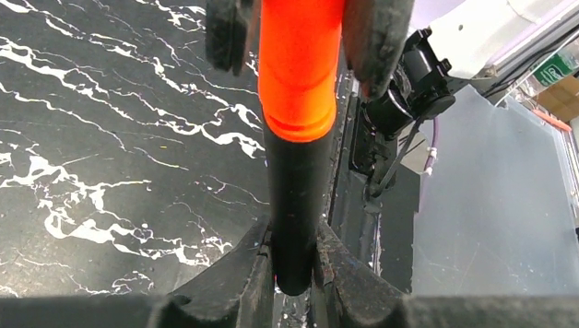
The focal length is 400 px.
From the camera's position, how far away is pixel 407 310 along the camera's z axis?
0.107 feet

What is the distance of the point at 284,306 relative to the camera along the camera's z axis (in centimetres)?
37.8

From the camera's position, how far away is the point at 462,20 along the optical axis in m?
0.41

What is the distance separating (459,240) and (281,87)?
1.760 ft

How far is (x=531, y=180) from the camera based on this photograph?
71.6 centimetres

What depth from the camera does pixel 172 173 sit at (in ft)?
1.26

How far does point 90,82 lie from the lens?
0.39 meters

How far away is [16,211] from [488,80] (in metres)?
0.79

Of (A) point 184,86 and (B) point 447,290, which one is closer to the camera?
(A) point 184,86

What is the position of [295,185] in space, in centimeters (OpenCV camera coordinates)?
(0.2, 0.5, 9.6)

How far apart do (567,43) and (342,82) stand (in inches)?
17.05

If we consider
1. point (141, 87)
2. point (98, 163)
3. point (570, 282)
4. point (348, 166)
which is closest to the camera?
point (98, 163)

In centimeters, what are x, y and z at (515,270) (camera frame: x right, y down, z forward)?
(33.4, 15.7, 57.0)

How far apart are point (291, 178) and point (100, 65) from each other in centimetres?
37.5

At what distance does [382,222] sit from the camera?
0.48 meters

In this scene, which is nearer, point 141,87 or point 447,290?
point 141,87

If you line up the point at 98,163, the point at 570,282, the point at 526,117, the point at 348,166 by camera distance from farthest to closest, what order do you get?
1. the point at 526,117
2. the point at 570,282
3. the point at 348,166
4. the point at 98,163

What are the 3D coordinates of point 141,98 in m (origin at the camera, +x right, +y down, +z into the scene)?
(-0.149, -0.066, 0.408)

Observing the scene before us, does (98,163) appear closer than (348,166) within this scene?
Yes

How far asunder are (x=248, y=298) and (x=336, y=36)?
50mm

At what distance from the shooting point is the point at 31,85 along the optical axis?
360 millimetres

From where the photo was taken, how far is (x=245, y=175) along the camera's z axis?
0.42m

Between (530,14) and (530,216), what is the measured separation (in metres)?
0.41
